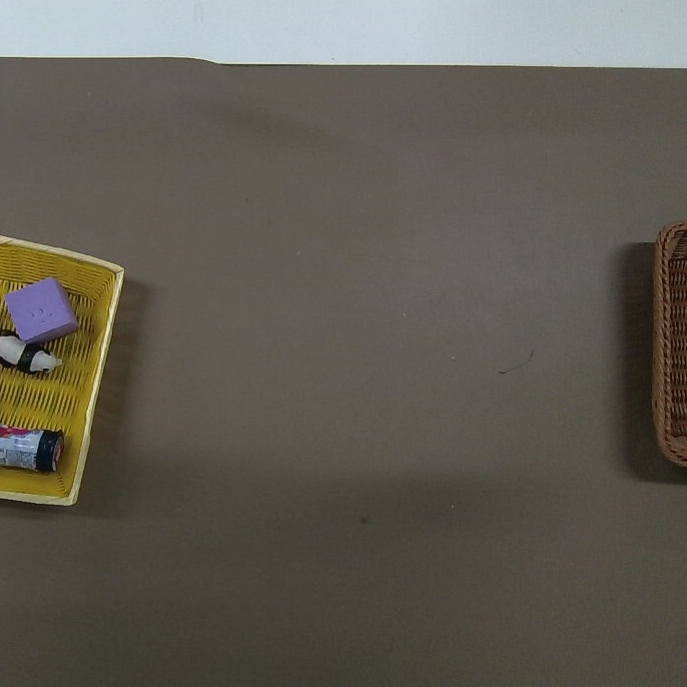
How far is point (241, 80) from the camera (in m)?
0.925
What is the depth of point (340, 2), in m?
0.948
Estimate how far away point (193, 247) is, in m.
0.894
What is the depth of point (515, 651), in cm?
82.9
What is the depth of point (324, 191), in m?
0.908
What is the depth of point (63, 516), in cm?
84.6
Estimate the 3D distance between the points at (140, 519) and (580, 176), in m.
0.725
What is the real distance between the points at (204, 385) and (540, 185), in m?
0.514
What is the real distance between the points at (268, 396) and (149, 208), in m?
0.289
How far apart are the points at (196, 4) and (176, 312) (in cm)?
43.1
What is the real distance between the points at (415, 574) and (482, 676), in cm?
14.0
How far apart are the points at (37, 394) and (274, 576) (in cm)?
37.1
